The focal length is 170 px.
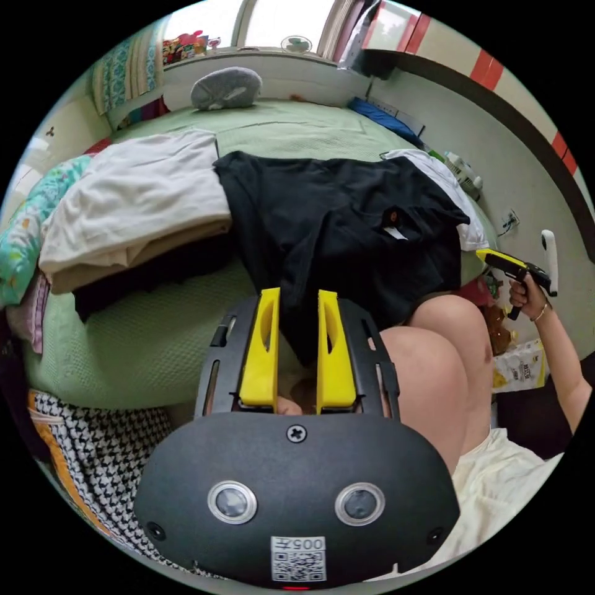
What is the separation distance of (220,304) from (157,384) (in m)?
0.193

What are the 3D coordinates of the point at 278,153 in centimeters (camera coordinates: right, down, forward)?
(-7.0, -46.1, 42.2)

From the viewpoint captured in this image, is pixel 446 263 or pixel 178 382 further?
pixel 446 263

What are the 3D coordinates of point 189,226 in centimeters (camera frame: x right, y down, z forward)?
(-15.4, -10.4, 19.8)

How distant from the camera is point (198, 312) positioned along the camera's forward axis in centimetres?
25.9

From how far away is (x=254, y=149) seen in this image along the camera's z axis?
0.413 m

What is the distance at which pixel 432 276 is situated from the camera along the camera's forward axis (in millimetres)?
350

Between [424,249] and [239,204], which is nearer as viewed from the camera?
[239,204]

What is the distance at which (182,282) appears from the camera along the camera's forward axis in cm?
26.3

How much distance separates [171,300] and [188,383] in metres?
0.148

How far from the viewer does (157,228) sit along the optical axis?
17.1 cm

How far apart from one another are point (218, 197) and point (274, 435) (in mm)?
286

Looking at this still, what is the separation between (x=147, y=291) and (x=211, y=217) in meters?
0.180

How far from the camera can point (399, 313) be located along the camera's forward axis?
0.307m

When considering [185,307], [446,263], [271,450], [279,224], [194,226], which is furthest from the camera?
[446,263]

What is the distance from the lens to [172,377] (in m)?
0.234

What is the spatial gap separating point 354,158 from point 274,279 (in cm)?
58.7

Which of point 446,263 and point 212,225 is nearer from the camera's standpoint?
point 212,225

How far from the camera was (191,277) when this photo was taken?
10.59 inches

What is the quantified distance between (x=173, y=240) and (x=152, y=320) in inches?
5.57

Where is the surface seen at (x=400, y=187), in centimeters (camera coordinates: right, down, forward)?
(33.3, -38.4, 45.3)

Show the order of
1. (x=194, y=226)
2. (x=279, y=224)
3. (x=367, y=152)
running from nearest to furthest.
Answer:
(x=194, y=226) < (x=279, y=224) < (x=367, y=152)

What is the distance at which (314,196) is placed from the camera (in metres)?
0.368
